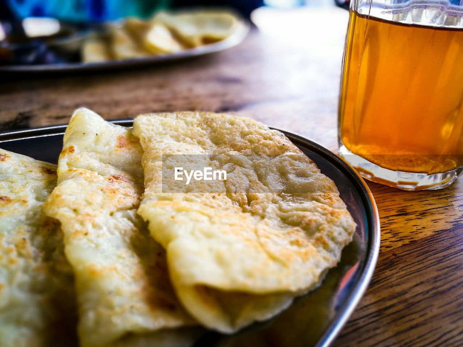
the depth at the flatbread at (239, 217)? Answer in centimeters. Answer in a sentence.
That's 23.3 cm.
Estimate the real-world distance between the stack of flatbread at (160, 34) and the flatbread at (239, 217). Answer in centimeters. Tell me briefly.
roughly 29.7 cm
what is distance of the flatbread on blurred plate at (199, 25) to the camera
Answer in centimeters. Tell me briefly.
Roughly 54.5 cm from the viewpoint.
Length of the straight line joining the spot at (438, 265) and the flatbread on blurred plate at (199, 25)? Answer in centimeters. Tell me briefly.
Somewhere around 37.7 cm.
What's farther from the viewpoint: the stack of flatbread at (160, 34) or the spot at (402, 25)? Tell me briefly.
Probably the stack of flatbread at (160, 34).
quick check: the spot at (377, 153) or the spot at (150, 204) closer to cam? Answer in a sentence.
The spot at (150, 204) is closest.
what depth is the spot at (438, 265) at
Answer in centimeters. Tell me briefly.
Close to 24.6 cm.
